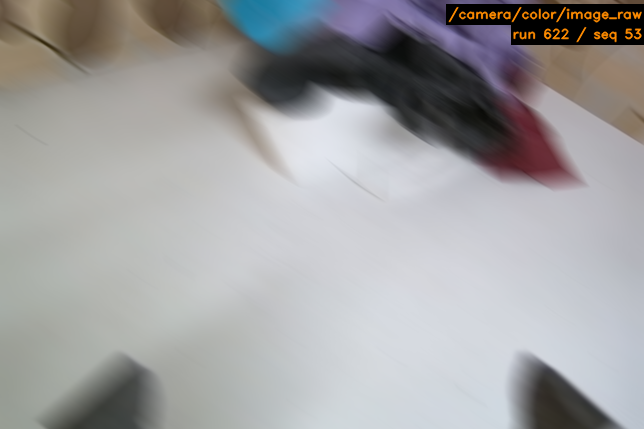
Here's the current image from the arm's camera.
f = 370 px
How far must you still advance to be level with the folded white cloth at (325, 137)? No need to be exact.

The folded white cloth at (325, 137) is 13 inches ahead.

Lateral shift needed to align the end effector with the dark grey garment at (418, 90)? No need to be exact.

Should be 4 inches right.

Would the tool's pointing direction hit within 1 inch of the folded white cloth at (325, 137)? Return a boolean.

false

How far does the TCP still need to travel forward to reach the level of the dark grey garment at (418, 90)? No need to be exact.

14 inches.

